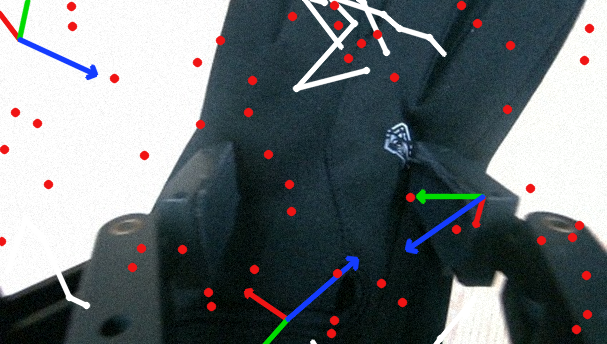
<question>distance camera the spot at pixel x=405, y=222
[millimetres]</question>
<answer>The depth is 102mm.</answer>
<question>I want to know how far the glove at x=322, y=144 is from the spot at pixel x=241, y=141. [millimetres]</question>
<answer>About 26mm apart.</answer>
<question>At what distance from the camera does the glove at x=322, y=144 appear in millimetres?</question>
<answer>That's 100mm.</answer>
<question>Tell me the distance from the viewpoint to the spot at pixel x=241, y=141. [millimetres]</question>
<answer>Approximately 99mm.</answer>
